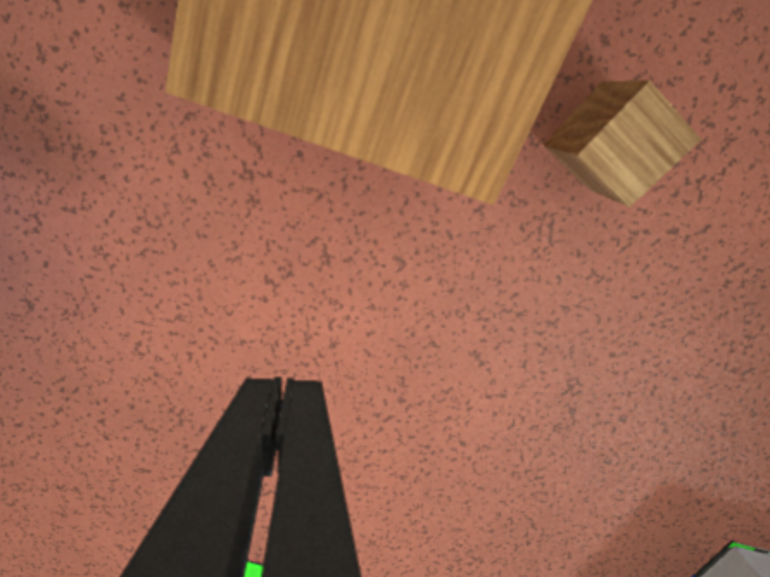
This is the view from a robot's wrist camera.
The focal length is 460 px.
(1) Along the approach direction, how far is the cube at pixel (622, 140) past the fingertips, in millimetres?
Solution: 17 mm.
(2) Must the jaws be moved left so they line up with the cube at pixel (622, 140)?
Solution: No.
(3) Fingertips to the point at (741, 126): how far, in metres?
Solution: 0.125 m.
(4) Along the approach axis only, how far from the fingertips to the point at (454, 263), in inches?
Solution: 1.4 in.
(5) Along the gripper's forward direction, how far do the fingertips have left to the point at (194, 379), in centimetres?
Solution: 3.4 cm.
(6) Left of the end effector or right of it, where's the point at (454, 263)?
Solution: Right.
